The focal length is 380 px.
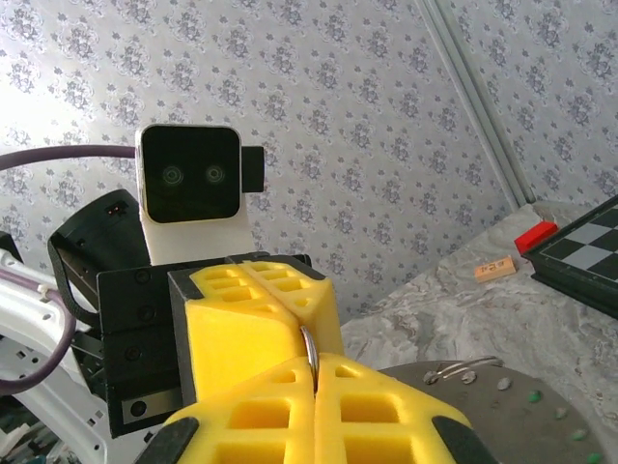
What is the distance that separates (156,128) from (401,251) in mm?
701

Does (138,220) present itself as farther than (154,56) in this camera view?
No

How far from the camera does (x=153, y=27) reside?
0.66 metres

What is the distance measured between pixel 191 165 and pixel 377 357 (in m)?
0.52

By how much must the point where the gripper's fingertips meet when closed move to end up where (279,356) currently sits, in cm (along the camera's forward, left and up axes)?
(0.3, 0.9, 0.4)

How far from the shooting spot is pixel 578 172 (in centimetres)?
64.4

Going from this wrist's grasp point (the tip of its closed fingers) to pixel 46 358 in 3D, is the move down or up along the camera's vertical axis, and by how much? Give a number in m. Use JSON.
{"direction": "down", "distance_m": 0.096}

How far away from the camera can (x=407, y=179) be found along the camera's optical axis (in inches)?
30.55

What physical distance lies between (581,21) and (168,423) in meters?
0.66

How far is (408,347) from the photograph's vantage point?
57.6 centimetres

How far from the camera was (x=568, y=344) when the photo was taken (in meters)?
0.43

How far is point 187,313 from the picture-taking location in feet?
0.36

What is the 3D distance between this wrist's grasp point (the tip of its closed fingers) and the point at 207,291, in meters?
0.05

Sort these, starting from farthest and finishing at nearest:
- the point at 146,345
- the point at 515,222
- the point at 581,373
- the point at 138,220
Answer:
the point at 515,222 > the point at 581,373 > the point at 138,220 > the point at 146,345

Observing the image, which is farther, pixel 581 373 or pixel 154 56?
pixel 154 56

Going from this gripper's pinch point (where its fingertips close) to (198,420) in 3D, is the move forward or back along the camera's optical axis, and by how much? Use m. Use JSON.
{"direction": "back", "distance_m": 0.030}

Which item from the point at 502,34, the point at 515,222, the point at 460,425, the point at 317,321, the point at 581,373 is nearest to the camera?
the point at 460,425

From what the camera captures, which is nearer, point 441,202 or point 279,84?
point 279,84

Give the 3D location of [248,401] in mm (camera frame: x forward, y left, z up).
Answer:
(71, 12, -32)

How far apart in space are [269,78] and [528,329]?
58.5 centimetres

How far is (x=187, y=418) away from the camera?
6.4 cm

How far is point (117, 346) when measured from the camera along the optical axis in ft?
0.48

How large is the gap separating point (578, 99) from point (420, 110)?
268mm

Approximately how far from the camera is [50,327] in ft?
0.96

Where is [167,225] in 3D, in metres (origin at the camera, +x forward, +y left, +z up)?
(0.165, 0.063, 0.003)

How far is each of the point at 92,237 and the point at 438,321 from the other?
518mm

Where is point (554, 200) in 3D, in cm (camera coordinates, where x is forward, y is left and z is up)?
(73.3, -48.0, 6.2)
